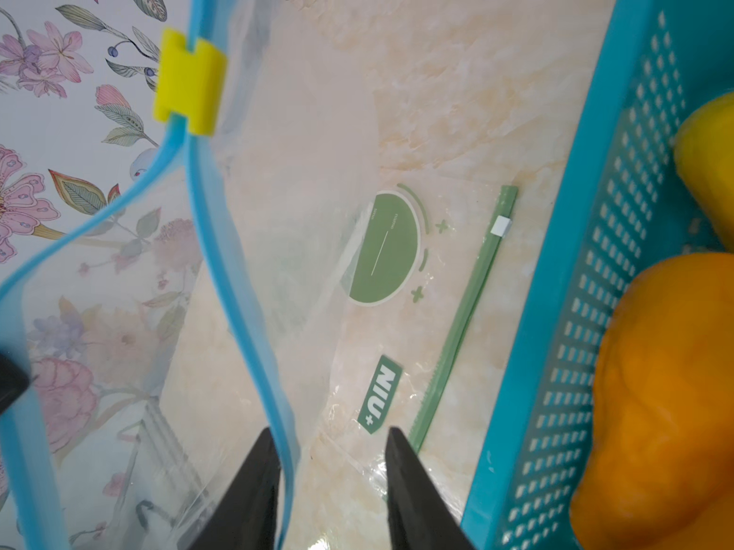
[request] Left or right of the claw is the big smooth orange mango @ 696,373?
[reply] The big smooth orange mango @ 696,373? right.
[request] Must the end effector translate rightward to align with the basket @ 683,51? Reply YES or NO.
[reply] YES.
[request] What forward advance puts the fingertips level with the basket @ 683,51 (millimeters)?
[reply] 129 mm.
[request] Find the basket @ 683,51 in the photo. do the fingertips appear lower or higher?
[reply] The fingertips are lower in the photo.
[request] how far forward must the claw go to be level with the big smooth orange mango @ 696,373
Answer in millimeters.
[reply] Something like 38 mm.
